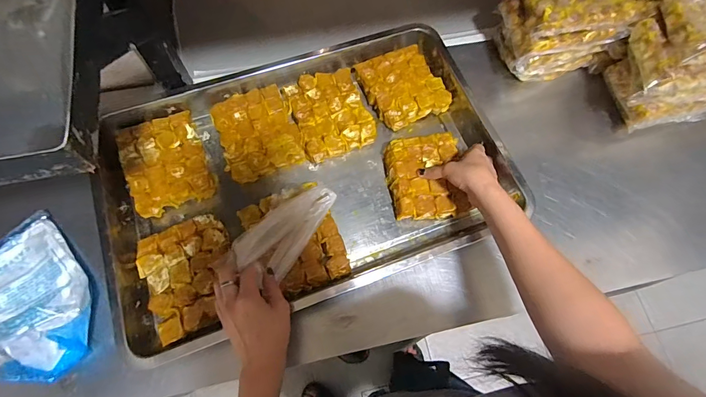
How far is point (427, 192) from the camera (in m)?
0.544
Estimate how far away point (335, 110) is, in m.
0.598
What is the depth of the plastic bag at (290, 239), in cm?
48.3
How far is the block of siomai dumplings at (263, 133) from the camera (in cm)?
59.6
